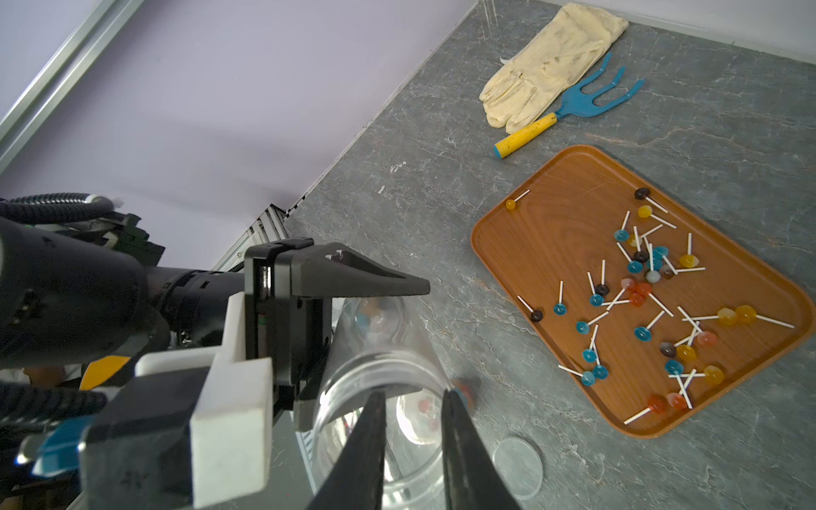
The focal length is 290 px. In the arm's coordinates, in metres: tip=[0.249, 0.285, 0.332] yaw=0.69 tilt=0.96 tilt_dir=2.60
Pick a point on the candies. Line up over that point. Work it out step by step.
Candies: at (641, 287)
Spot straight below the gripper: (518, 392)
Offset right in the image ≈ 0.152 m
Offset up in the image ≈ 0.107 m
Image right, in the arm's axes = (cos(yaw), sin(yaw)) = (cos(0.69), sin(0.69)) = (0.771, 0.637)
Image up, in the arm's axes = (-sin(yaw), cos(yaw)) = (-0.637, 0.771)
Move = offset right × image right + offset up × image up = 0.152 × (0.771, 0.637) + 0.107 × (-0.637, 0.771) = (0.049, 0.179) m
Target = tip + move = (0.249, 0.285) + (0.049, 0.179) = (0.298, 0.464) m
Distance to move = √(0.049² + 0.179²) = 0.186 m
Already lined up (within 0.02 m)? 0.186 ≥ 0.02, so no
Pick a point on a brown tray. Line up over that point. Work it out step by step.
Brown tray: at (552, 211)
Spot straight below the gripper: (518, 392)
Offset right in the image ≈ 0.078 m
Offset up in the image ≈ 0.225 m
Image right, in the arm's axes = (cos(yaw), sin(yaw)) = (cos(0.69), sin(0.69)) = (0.771, 0.637)
Image up, in the arm's axes = (-sin(yaw), cos(yaw)) = (-0.637, 0.771)
Move = offset right × image right + offset up × image up = 0.078 × (0.771, 0.637) + 0.225 × (-0.637, 0.771) = (-0.083, 0.223) m
Target = tip + move = (0.249, 0.285) + (-0.083, 0.223) = (0.166, 0.508) m
Distance to move = √((-0.083)² + 0.223²) = 0.238 m
Already lined up (within 0.02 m)? 0.238 ≥ 0.02, so no
